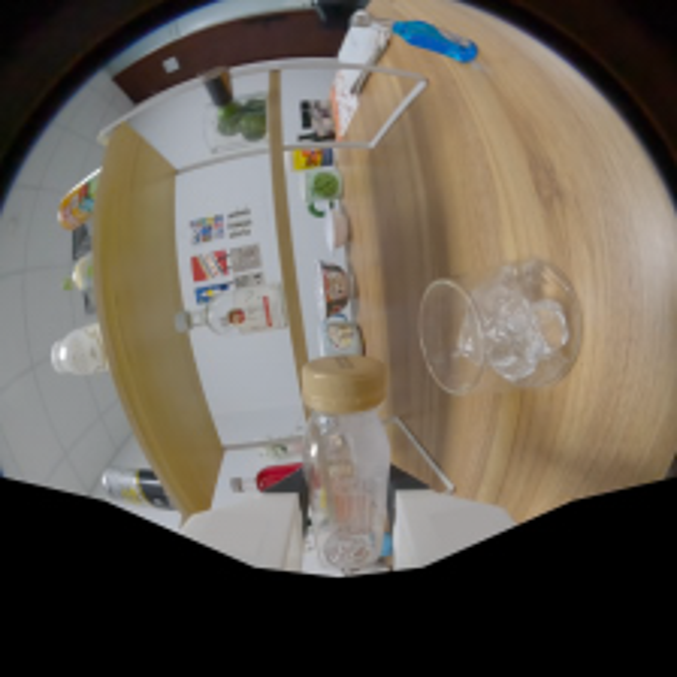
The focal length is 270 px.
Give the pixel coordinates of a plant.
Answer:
[243,119]

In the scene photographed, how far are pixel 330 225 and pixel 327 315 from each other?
0.708ft

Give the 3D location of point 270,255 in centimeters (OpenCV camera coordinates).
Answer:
(-51.4, -64.3, 188.1)

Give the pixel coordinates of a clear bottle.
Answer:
(346, 454)

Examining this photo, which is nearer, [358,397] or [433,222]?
[358,397]

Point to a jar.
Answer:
[77,352]

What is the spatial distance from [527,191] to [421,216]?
15.8 cm

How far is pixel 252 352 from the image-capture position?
6.649 feet

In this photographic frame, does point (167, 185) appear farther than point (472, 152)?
Yes

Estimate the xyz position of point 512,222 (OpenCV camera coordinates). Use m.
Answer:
(0.124, -0.084, 0.143)

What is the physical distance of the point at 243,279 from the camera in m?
1.886

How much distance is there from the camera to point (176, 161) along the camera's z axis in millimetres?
1515

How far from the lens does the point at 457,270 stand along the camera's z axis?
0.226m

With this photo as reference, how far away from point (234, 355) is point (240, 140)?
6.594ft

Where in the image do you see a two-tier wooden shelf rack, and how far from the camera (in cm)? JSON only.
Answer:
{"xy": [143, 303], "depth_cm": 22.5}

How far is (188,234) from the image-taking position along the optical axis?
171.2 centimetres

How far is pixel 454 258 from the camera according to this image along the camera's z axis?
227 millimetres

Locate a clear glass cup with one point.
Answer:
(506, 333)

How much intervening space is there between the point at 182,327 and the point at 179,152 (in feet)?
7.925

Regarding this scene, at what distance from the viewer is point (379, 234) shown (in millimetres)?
408

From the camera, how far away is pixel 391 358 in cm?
45.5

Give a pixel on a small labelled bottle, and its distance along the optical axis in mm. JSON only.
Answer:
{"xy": [234, 315], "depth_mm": 192}

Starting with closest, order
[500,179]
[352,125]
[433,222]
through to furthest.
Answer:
[500,179] < [433,222] < [352,125]
